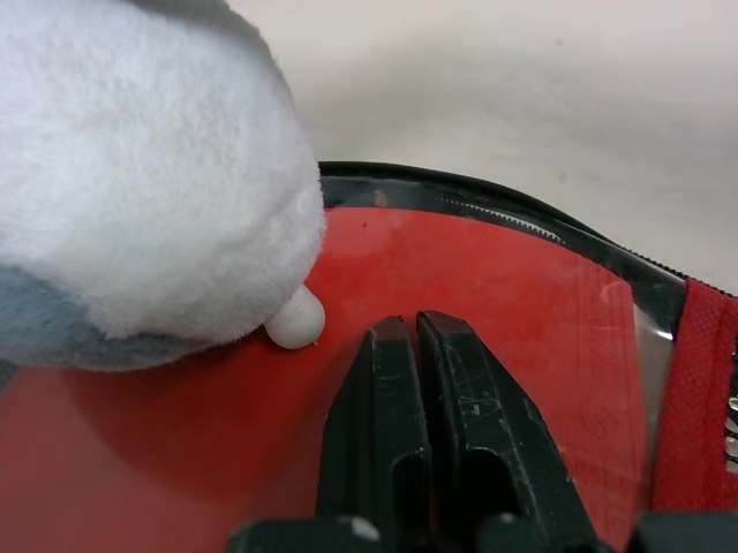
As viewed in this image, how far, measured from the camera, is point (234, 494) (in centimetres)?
8.4

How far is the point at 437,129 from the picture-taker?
0.618 ft

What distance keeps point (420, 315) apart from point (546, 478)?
0.051 m

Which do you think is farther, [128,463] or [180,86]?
[128,463]

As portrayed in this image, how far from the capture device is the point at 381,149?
181 mm

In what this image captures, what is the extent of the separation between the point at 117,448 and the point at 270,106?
0.072m

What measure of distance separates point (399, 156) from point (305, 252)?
0.107m

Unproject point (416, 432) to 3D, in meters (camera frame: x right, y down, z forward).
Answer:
(0.006, 0.021, 0.062)

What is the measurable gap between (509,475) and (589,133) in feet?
0.556

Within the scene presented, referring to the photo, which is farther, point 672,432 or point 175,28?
point 672,432

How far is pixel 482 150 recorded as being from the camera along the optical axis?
0.590ft

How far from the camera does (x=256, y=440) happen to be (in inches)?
3.57

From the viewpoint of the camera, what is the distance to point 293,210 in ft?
0.255

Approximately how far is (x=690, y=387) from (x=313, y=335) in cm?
8.1

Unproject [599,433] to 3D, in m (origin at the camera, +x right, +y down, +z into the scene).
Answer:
(0.046, 0.031, 0.091)

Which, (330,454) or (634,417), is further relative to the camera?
(634,417)

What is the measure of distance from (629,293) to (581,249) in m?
0.017

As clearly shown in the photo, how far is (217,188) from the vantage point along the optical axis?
0.213ft

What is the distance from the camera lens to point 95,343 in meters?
0.065

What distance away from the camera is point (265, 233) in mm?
73

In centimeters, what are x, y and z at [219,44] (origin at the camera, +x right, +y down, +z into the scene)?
(-2.3, -3.6, 6.8)
